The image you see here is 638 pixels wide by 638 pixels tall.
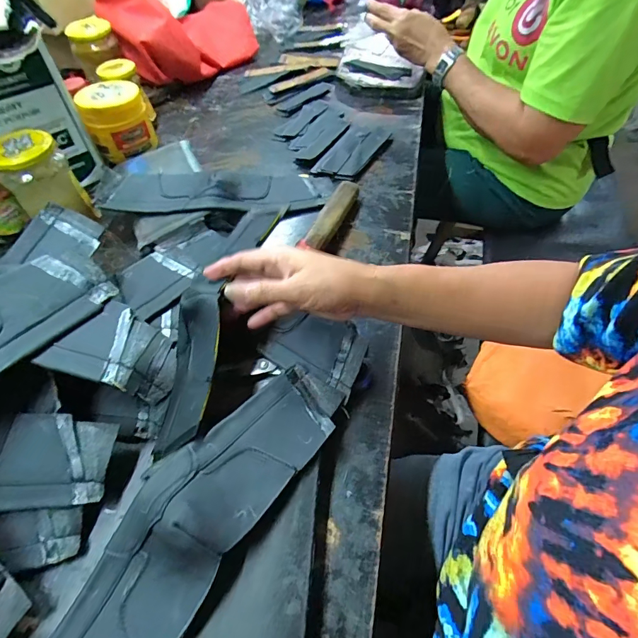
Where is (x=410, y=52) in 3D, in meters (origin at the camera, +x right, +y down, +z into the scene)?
(0.160, -0.465, 0.707)

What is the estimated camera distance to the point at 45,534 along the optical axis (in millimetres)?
333

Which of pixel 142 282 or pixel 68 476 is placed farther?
pixel 142 282

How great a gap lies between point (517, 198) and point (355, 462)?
63.7 centimetres

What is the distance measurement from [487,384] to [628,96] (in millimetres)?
499

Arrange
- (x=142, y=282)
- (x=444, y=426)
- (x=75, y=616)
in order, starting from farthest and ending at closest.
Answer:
(x=444, y=426) → (x=142, y=282) → (x=75, y=616)

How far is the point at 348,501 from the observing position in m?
0.350

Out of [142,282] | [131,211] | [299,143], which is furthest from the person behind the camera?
[299,143]

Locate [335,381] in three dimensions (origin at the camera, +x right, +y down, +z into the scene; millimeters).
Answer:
(16, 60, 394)

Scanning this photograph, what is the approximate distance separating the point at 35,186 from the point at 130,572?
44.5cm

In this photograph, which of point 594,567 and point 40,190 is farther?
point 40,190

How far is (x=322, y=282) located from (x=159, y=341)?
0.214 m

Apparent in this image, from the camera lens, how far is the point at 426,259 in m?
1.536

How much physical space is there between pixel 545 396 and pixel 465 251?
3.439 ft

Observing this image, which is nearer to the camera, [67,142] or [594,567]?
[594,567]

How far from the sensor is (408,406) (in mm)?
1145

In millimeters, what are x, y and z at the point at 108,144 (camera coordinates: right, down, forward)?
(-328, -272, 632)

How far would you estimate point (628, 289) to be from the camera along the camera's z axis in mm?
283

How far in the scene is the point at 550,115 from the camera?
1.927ft

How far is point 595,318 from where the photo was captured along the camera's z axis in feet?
1.035

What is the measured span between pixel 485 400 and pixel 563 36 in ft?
1.670

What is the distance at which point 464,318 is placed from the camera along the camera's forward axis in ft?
1.229

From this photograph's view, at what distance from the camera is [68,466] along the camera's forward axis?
0.346 metres
